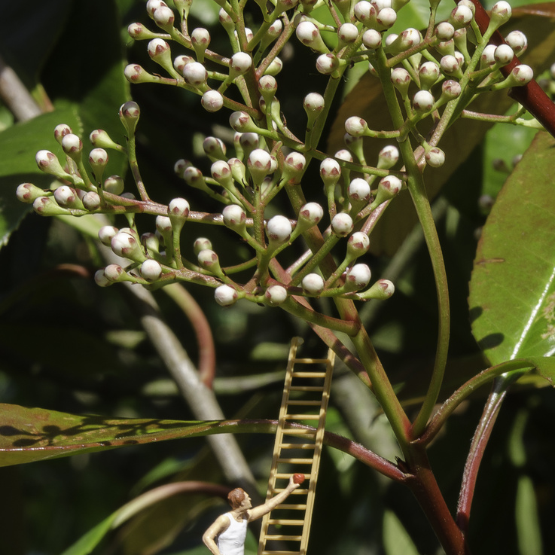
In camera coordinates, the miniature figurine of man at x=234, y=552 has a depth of 16 centimetres.
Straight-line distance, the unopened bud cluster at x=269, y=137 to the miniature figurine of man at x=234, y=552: 5 centimetres.
